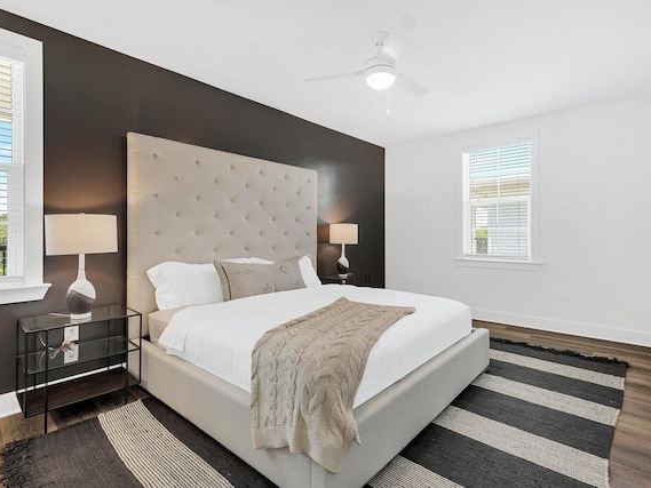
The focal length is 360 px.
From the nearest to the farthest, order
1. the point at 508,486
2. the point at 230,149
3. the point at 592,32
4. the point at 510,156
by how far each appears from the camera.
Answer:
the point at 508,486 < the point at 592,32 < the point at 230,149 < the point at 510,156

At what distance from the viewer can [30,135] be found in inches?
96.4

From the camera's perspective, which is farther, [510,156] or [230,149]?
[510,156]

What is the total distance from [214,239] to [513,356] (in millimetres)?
2966

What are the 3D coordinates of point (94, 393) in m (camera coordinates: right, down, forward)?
(-1.49, 0.97, 2.40)

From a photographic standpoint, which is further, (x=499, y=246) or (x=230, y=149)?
(x=499, y=246)

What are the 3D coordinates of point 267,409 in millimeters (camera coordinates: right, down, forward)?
(-258, 740, 1618)

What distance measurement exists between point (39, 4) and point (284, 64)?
158cm

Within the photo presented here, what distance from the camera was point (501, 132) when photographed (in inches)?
176

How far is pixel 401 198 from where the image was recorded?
216 inches

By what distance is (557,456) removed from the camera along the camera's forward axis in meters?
1.80

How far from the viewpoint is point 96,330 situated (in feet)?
9.00

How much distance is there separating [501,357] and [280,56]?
10.6 ft

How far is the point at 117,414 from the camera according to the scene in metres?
2.31

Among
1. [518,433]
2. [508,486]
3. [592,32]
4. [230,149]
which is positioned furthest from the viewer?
[230,149]

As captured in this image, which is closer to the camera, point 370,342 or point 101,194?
point 370,342

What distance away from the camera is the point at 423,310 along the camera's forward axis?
2487 millimetres

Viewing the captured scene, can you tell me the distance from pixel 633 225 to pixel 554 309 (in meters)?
1.20

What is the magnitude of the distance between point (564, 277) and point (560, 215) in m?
0.71

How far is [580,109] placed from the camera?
3.85 m

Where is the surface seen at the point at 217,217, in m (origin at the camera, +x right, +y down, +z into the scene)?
(-0.98, -0.24, 3.36)

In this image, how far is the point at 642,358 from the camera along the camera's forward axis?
3177 mm

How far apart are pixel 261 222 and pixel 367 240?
211 centimetres
